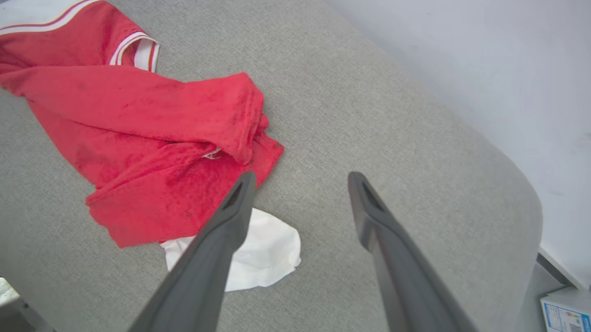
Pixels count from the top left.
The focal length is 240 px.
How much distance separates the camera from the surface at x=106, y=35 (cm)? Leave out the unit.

25.2

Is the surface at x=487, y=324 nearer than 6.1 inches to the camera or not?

No

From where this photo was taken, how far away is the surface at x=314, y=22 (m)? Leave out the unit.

0.331

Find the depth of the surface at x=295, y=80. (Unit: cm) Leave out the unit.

29.3

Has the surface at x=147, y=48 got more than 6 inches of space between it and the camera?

Yes

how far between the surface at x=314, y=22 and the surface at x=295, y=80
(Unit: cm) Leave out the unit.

10.9

